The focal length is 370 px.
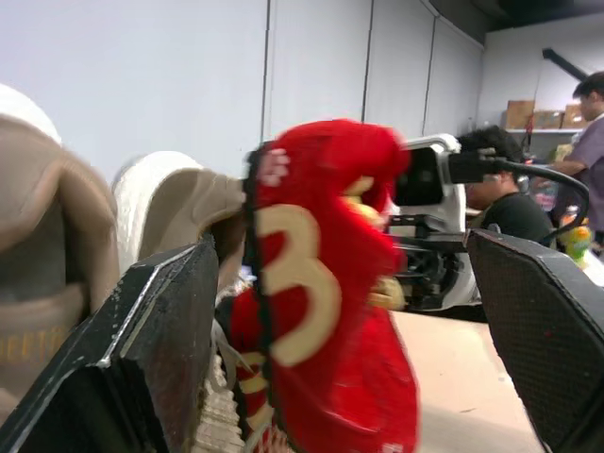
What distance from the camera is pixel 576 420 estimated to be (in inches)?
2.44

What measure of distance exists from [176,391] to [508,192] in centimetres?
104.2

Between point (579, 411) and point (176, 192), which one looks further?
point (176, 192)

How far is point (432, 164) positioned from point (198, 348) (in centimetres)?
19.6

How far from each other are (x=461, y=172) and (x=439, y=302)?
0.082 meters

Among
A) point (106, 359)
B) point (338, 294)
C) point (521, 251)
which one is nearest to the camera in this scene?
point (106, 359)

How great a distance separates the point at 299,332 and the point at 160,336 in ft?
0.215

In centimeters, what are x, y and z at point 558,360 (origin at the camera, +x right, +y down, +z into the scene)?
(4.5, 2.5, 6.5)

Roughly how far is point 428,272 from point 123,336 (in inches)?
7.47

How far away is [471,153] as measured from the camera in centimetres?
22.8

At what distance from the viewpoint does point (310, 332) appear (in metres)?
0.122

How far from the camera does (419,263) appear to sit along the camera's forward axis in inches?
8.66

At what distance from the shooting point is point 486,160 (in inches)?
8.72

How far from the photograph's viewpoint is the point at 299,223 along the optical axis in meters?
0.121

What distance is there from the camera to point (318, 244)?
4.71 inches

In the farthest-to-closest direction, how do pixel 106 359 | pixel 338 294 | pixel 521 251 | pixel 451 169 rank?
pixel 451 169 > pixel 338 294 > pixel 521 251 > pixel 106 359

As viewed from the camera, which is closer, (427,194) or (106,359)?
(106,359)

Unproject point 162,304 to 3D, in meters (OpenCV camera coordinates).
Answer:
(-0.026, 0.015, 0.067)

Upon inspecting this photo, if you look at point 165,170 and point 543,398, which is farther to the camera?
point 165,170

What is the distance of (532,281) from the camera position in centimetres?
7.2

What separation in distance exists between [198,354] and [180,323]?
1.4cm

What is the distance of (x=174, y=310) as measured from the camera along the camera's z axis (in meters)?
0.069

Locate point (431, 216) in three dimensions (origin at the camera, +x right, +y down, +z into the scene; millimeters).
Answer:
(79, -4, 230)
